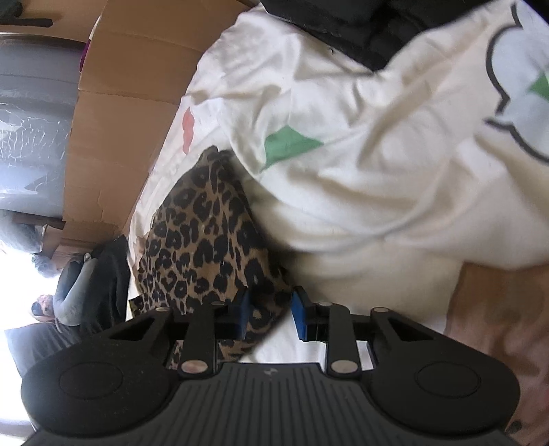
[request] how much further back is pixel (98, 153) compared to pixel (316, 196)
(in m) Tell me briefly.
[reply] I'd say 0.305 m.
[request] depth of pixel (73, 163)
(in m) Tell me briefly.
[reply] It's roughly 0.450 m from the lens.
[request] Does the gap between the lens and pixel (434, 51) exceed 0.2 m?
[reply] No.
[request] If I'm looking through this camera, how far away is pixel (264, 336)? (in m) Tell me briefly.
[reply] That's 0.180 m.
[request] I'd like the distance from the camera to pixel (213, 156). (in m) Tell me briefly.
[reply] Its depth is about 0.236 m.
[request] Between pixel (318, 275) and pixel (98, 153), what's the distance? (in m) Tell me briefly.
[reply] The distance is about 0.568 m.
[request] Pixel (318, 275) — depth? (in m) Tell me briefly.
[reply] 0.150 m, roughly.
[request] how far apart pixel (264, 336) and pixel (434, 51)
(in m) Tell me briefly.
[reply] Approximately 0.227 m.
